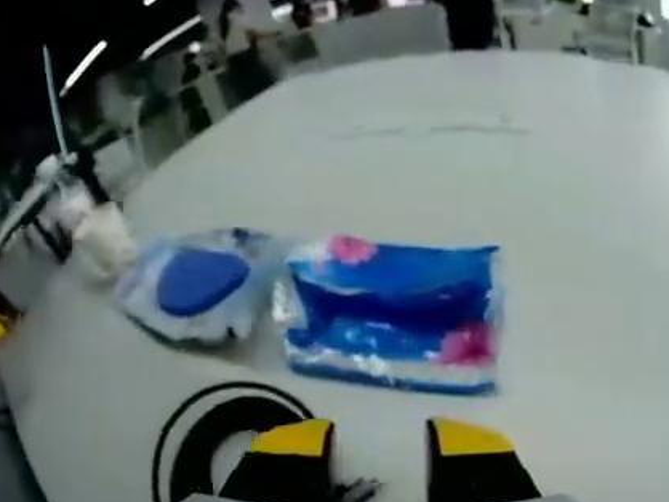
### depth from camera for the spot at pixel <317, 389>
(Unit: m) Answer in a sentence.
The spot at pixel <317, 389> sits about 0.191 m away.

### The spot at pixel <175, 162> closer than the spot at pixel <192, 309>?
No.

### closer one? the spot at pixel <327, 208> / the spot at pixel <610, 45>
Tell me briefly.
Looks like the spot at pixel <327, 208>.

